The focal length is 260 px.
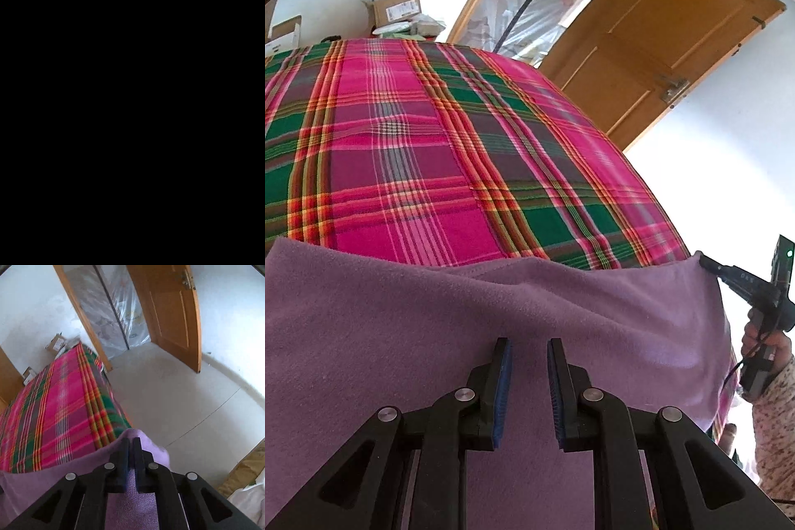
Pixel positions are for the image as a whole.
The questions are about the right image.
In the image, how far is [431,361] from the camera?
4.00 inches

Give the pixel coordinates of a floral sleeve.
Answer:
(781, 409)

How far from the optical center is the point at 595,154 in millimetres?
325

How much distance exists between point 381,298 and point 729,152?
1523 millimetres

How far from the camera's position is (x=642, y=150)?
1356 mm

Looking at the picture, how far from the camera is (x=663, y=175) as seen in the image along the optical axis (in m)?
1.296

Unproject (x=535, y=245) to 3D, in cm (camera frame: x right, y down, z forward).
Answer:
(0.3, -1.4, 17.8)

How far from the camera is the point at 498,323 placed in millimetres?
124

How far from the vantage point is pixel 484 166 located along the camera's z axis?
19.4cm

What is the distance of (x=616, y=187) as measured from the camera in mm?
302

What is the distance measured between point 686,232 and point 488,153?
1432 millimetres

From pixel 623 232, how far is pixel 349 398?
26.1 cm

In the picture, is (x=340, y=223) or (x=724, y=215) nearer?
(x=340, y=223)

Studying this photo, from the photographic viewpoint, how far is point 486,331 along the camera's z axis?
0.120m

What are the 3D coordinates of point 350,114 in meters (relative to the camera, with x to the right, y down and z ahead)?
(-0.153, -0.131, 0.150)

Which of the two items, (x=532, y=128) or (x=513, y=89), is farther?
(x=513, y=89)

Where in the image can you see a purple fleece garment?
[409, 326]

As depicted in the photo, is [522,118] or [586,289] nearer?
[586,289]

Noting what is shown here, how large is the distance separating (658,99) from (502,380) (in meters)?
1.390
